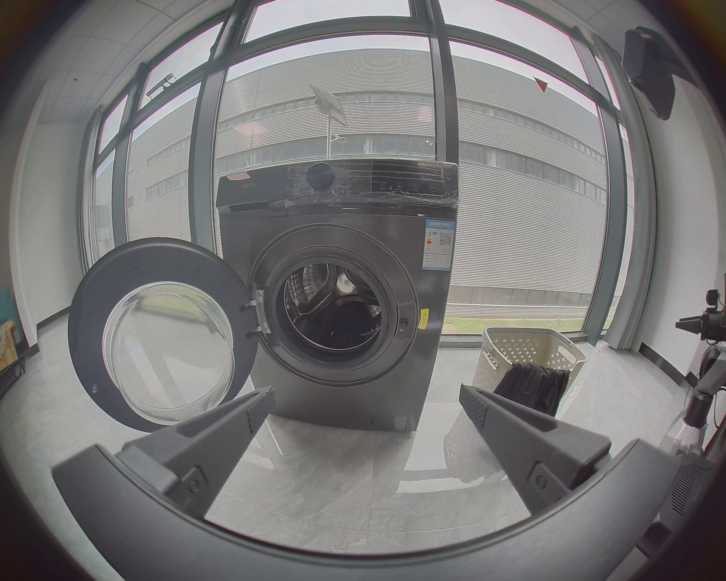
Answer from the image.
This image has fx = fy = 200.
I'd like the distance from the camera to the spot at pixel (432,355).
19.6 inches
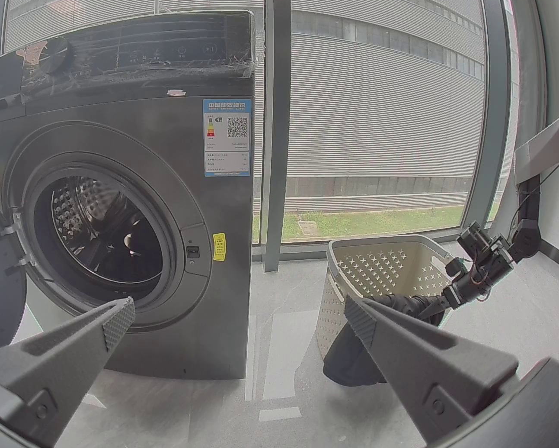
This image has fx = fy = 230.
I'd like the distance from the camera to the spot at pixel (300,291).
38.5 inches
